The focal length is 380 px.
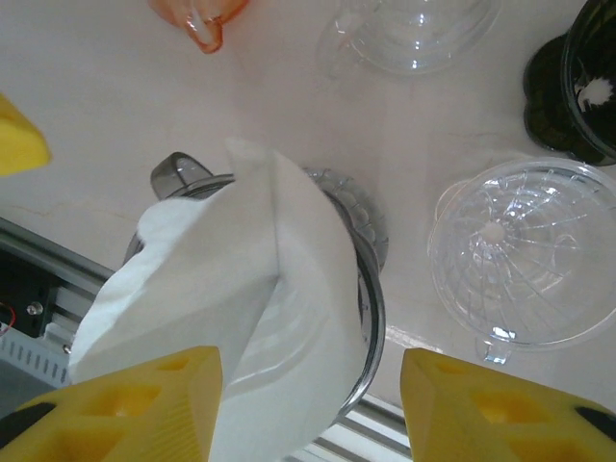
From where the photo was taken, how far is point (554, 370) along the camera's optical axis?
0.934 feet

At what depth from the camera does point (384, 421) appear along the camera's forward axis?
32.2cm

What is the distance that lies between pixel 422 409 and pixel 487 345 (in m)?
0.25

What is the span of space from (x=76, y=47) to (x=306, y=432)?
36.5 cm

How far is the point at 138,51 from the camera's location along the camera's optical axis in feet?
1.04

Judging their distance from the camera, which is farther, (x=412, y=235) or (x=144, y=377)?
(x=412, y=235)

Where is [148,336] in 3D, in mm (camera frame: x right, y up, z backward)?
(-50, -34, -120)

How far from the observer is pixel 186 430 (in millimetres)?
71

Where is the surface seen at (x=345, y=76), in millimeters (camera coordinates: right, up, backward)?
(29, 117, -284)

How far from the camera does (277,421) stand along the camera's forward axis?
0.425 feet

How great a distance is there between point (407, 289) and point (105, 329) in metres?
0.23

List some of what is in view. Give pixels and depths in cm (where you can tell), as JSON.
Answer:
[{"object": "white paper filter", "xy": [241, 280]}, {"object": "table", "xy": [96, 115], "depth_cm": 33.4}]

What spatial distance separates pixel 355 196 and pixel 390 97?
0.08 metres

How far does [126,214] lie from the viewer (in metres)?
0.34

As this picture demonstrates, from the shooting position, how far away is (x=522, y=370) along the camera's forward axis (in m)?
0.29

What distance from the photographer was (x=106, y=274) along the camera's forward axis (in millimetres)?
361

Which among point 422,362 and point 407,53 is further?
point 407,53

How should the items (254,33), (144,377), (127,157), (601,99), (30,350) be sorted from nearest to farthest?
(144,377) → (601,99) → (254,33) → (127,157) → (30,350)
